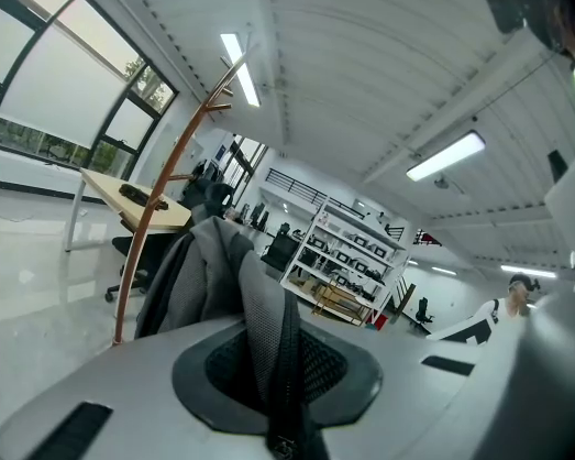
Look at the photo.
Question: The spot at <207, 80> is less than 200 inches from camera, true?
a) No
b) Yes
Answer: b

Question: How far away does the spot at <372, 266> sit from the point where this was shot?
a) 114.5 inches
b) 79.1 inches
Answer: a

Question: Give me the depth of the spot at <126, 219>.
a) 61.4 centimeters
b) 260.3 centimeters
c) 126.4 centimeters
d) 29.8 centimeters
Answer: a

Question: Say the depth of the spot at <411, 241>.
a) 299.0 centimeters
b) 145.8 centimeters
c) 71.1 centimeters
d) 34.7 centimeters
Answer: a

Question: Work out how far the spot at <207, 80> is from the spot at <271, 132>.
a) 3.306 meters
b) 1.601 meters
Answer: b

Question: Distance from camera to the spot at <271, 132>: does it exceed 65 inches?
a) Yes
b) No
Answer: a

